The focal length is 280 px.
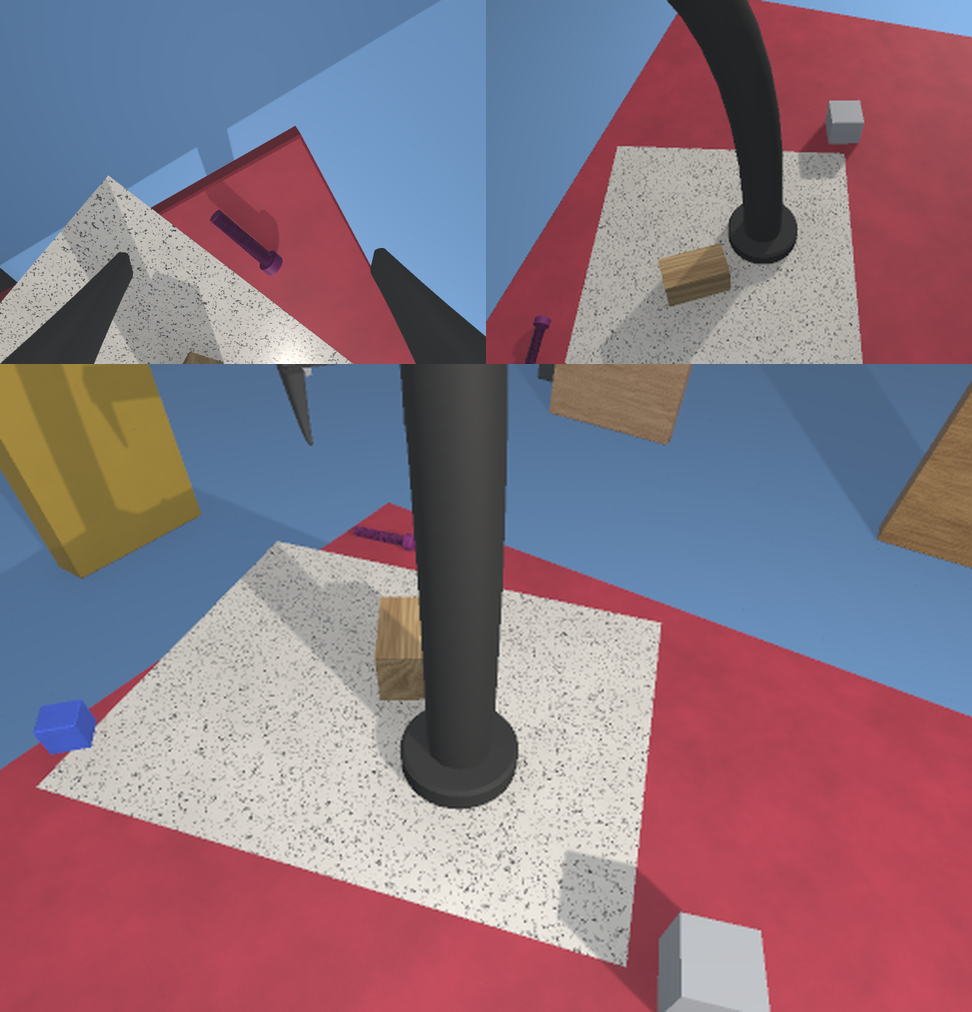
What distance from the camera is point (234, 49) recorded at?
0.741 m

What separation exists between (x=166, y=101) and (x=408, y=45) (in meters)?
0.656

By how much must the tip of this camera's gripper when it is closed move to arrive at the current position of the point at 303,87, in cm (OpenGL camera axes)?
(16.2, 29.3, -65.2)

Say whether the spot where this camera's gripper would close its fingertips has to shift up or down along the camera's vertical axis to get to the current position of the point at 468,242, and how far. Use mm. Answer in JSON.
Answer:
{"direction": "down", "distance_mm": 171}

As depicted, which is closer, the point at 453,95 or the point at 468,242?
the point at 453,95

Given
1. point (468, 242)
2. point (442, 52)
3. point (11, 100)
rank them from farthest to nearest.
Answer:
point (468, 242), point (11, 100), point (442, 52)

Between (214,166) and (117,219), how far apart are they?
647 mm

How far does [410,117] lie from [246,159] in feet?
2.503

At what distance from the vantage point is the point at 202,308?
10.77 inches

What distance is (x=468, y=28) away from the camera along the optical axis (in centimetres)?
71.0

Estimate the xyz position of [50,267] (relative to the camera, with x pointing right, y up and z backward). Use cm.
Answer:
(-17.4, -7.8, -25.7)

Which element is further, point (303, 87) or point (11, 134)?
point (11, 134)

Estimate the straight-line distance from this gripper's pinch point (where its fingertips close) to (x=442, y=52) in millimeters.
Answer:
877

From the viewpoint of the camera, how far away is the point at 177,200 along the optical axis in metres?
0.234

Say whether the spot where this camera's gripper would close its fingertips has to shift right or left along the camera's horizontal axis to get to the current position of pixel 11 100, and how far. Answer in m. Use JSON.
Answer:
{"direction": "left", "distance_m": 0.662}

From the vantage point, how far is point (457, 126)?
0.810 m

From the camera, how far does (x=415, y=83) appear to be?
76.6cm

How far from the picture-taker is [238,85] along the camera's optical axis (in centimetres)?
77.7

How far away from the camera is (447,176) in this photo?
0.873 meters

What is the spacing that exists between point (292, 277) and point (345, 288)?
0.051m

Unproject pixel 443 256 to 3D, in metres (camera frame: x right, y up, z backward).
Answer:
(0.701, -0.262, -0.995)

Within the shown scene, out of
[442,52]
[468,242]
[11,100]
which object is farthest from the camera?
[468,242]

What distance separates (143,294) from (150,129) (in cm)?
64.7

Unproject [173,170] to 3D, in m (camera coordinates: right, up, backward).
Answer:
(-0.214, 0.037, -0.883)

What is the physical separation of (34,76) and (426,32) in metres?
1.040

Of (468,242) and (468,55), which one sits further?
(468,242)

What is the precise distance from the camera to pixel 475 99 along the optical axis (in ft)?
2.556
